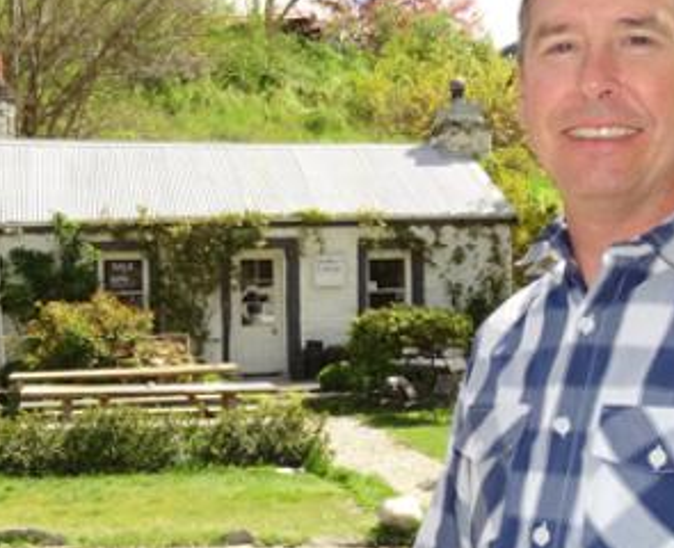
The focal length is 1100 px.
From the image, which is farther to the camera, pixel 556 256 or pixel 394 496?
pixel 394 496

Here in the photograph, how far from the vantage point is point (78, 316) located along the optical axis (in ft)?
55.0

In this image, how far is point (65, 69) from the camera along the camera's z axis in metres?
31.9

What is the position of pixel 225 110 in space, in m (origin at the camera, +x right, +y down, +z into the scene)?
(-3.74, -5.44, 36.35)

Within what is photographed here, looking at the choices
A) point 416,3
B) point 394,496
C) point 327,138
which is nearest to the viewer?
point 394,496

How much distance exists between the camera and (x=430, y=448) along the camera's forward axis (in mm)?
12714

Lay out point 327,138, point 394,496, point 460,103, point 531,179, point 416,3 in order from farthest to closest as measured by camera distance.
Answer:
point 416,3 → point 327,138 → point 531,179 → point 460,103 → point 394,496

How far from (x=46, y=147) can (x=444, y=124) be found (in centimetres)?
807

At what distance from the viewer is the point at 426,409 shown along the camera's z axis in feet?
51.8

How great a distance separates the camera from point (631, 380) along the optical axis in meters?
1.73

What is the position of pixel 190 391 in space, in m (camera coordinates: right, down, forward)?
(-1.83, 1.47, 13.62)

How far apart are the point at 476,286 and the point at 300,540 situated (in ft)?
42.4

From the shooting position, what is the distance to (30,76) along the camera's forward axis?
31.1m

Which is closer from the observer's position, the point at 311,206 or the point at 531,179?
the point at 311,206

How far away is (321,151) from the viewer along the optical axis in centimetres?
2223

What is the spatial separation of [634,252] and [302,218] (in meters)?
17.7

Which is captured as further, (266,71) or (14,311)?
(266,71)

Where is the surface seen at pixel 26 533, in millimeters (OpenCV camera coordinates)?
(-2266, 1892, 7867)

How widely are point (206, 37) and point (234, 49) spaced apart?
2.07m

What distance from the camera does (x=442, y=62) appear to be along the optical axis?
36.1m

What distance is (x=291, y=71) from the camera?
1561 inches

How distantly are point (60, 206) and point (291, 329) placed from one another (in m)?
4.61

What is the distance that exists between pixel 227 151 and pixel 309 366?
16.6 feet
